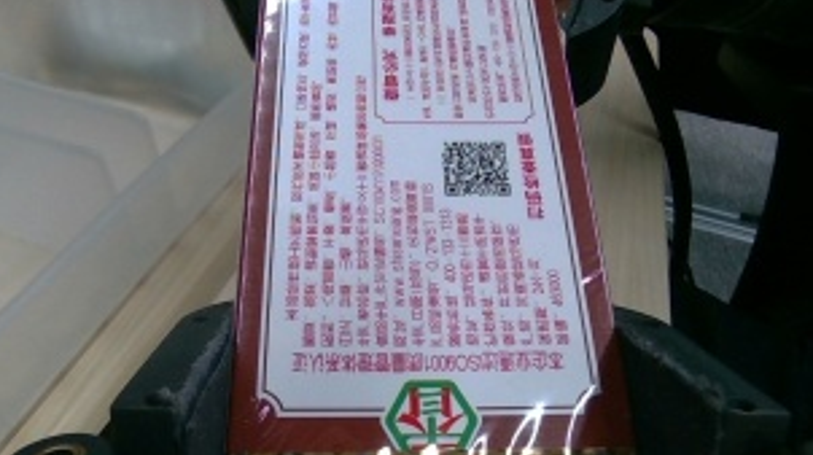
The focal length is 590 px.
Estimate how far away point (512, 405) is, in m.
0.09
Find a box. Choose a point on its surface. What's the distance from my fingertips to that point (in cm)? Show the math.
Where the fingertips would meet: pixel (416, 346), depth ≈ 11.4 cm
Box: pixel (432, 380), depth ≈ 8.6 cm
Forward = object depth - fingertip depth = 8.6 - 11.4 = -2.8 cm
Right of the fingertips ≈ 0.0 cm
Down from the fingertips ≈ 0.3 cm
Distance = √(forward² + right² + down²) = √((-2.8)² + 0.0² + 0.3²) = 2.8 cm
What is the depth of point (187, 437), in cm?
6.8
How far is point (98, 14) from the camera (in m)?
0.31
